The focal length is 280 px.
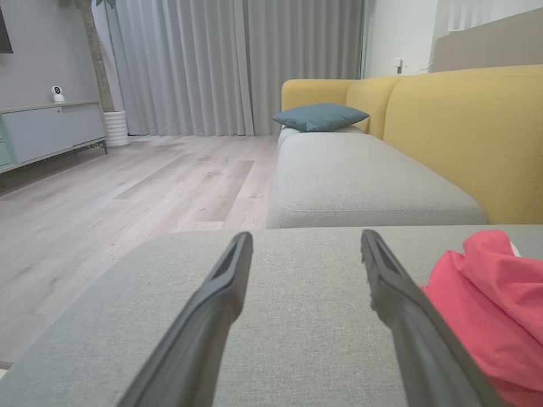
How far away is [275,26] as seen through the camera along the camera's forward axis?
3.38 m

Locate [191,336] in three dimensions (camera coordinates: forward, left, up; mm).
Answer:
(64, 18, -31)

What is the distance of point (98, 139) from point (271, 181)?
74.07 inches

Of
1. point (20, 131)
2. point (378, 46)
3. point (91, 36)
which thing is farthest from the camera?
point (91, 36)

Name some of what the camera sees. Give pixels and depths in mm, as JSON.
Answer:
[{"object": "yellow backrest", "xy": [519, 136], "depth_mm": 579}, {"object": "blue pillow", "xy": [318, 115], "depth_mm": 1737}]

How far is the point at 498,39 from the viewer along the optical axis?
105.0 centimetres

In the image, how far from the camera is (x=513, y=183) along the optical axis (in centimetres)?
59.7

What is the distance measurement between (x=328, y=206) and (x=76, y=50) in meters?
3.44

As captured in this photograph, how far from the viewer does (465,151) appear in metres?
0.78

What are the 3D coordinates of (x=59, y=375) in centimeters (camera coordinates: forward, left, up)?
(26.6, 20.0, -16.2)

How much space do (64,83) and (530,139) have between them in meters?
3.52

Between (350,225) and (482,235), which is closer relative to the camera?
(482,235)

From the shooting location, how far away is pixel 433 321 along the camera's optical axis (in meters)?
0.06

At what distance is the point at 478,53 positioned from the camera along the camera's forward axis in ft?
3.89

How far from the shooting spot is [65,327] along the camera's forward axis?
0.33 m

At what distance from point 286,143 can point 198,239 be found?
3.415 feet

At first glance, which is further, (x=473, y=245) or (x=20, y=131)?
(x=20, y=131)

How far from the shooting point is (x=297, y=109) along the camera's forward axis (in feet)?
6.20
